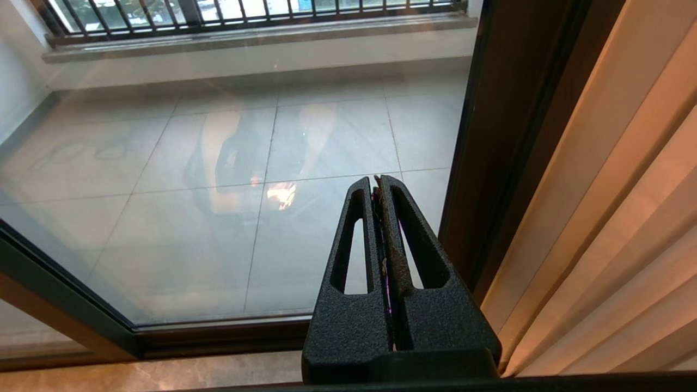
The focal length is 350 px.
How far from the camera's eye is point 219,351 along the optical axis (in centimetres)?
105.9

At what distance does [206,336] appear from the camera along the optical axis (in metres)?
1.055

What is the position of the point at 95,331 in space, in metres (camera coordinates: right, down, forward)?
(-0.659, 0.340, 0.897)

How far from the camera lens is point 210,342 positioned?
1.070 meters

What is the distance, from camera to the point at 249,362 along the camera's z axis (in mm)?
1023

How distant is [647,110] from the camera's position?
35.0cm

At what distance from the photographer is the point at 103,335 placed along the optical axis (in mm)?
925

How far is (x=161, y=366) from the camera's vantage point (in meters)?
1.043

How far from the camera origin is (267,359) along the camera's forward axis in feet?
3.362

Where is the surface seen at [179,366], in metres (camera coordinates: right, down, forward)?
(-0.508, 0.496, 1.037)

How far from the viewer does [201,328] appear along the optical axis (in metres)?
1.034

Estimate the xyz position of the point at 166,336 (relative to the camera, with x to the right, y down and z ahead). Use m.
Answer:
(-0.553, 0.414, 1.050)
